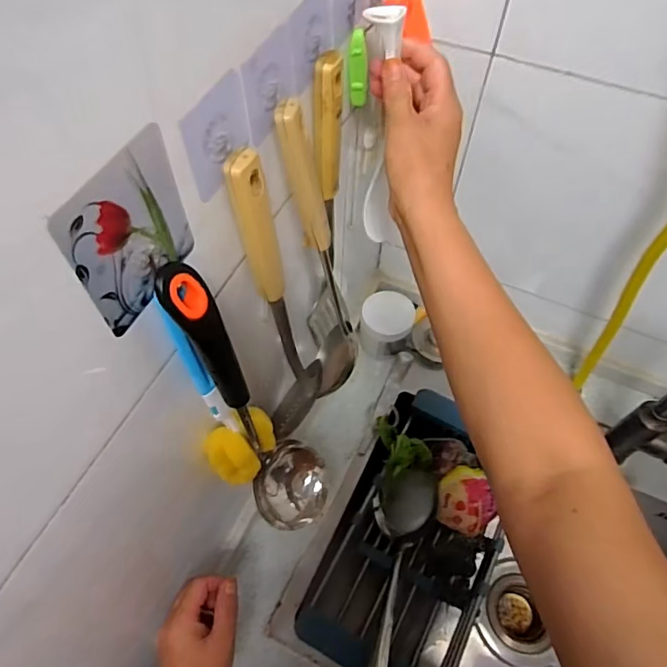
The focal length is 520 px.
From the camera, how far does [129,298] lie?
269 mm

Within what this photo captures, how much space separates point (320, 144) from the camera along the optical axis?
0.412 meters

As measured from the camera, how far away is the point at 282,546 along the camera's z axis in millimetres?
647

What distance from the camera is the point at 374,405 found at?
0.765 meters

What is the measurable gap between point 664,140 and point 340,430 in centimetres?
49.9

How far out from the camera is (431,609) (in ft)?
2.329

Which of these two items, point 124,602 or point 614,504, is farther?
point 124,602

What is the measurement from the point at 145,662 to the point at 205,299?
403 mm

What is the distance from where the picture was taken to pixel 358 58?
41.7cm

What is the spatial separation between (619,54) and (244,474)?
0.514 m

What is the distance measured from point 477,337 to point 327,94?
202mm

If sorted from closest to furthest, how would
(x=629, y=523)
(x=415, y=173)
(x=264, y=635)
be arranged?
1. (x=629, y=523)
2. (x=415, y=173)
3. (x=264, y=635)

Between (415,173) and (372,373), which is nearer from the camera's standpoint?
(415,173)

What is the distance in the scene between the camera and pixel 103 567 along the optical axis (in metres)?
0.466

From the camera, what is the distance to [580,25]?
1.593 feet

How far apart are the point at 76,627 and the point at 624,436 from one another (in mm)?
668

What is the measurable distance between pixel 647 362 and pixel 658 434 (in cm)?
15.6

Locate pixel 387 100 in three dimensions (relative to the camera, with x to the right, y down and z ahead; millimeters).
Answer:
(40, -176, 403)

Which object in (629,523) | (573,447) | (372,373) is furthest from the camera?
(372,373)

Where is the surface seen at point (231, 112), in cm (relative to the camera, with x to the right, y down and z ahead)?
(-5.9, -12.6, 30.2)

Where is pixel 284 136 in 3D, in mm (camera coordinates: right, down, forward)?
(-32, -126, 339)

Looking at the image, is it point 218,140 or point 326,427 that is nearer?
point 218,140

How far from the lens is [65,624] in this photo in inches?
16.42
